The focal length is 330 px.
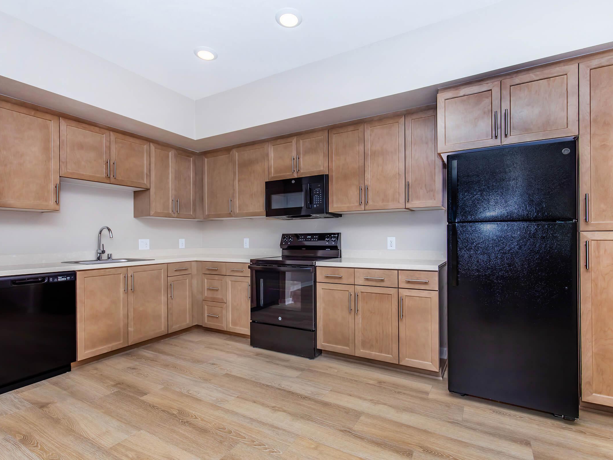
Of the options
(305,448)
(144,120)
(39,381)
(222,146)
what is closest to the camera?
(305,448)

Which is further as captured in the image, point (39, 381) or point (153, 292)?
point (153, 292)

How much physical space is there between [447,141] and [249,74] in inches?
74.7

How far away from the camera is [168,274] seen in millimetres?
3503

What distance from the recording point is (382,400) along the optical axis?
7.04ft

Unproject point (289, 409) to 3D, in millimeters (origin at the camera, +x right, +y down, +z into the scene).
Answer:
(-103, 1137, 2071)

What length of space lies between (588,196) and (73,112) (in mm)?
3863

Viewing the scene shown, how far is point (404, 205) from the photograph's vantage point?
2.73m

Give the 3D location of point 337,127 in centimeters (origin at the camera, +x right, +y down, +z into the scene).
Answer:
(30, -97, 307)

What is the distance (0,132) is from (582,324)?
415 centimetres

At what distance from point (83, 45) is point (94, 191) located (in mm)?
1383

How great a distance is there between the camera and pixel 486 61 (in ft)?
6.84

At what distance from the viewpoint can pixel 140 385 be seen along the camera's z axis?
2.44m

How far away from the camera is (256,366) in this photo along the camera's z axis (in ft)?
9.09

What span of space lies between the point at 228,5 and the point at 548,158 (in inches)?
87.3

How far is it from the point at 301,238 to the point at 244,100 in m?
1.51

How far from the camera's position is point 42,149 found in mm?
2699

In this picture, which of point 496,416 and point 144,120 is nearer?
point 496,416

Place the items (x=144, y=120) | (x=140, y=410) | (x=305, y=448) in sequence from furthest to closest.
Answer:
(x=144, y=120) > (x=140, y=410) > (x=305, y=448)

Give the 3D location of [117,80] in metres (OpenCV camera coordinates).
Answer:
(-1.62, -1.29, 2.87)

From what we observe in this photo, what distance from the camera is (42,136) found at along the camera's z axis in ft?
8.85

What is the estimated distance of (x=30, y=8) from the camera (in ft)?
7.13

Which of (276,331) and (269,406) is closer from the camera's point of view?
(269,406)
